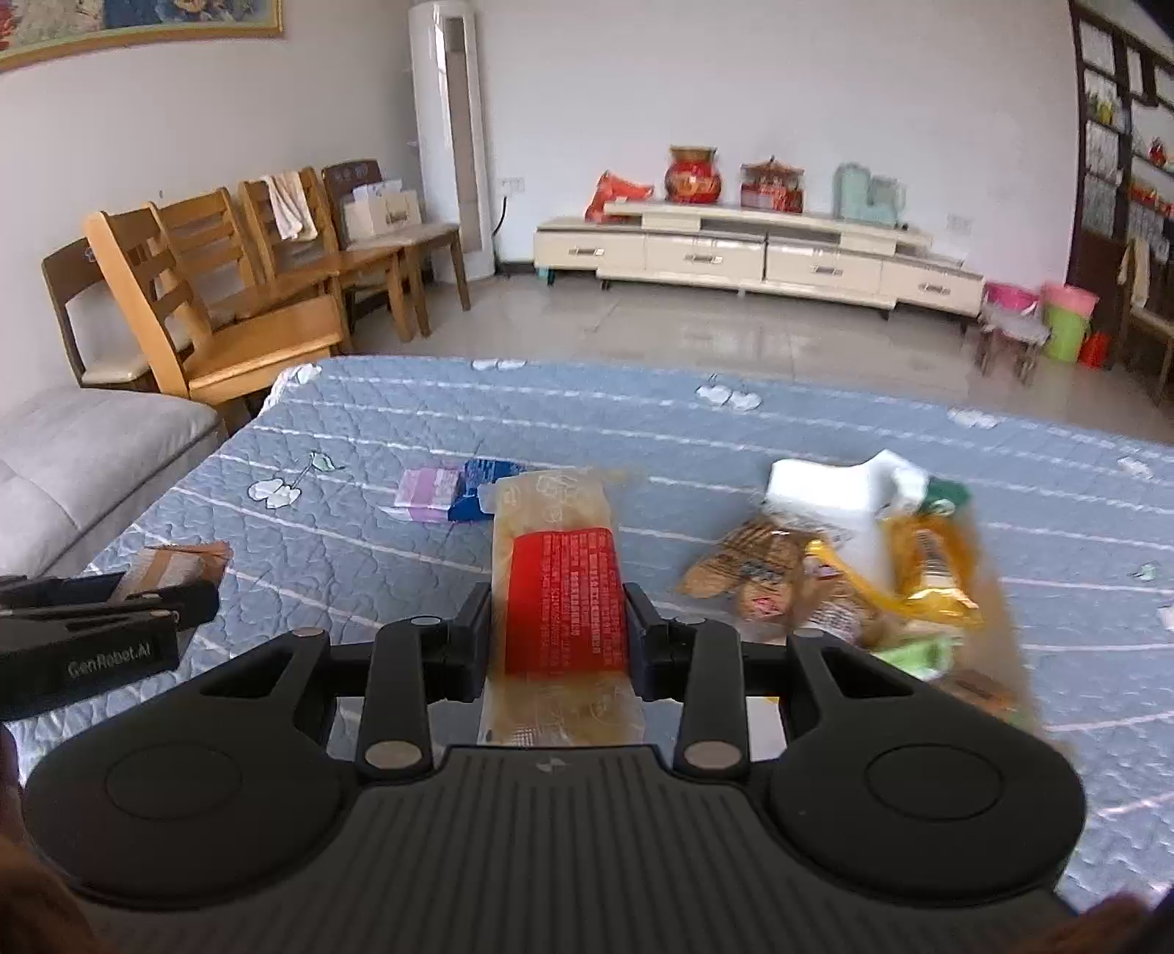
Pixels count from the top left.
The red label measures 2.7 cm across.
Weighing the blue packet against the red label for camera distance, the nearer is the red label.
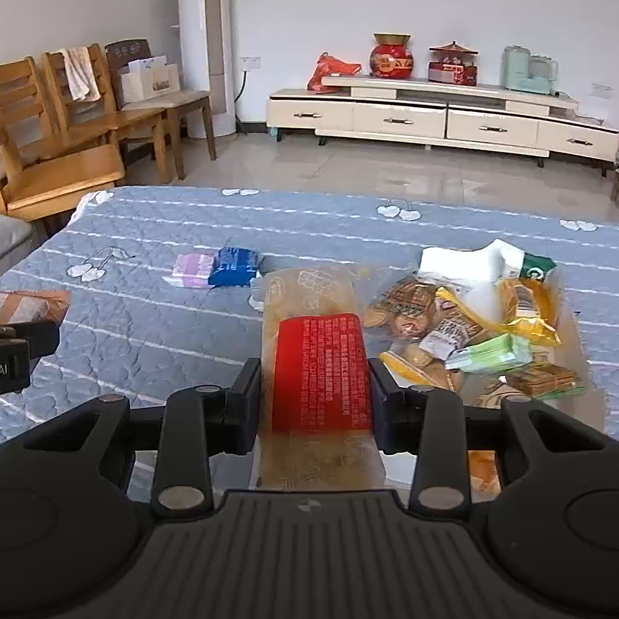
The blue packet measures 5.2 cm across.
Weighing the red label against the blue packet for camera distance, the nearer is the red label.
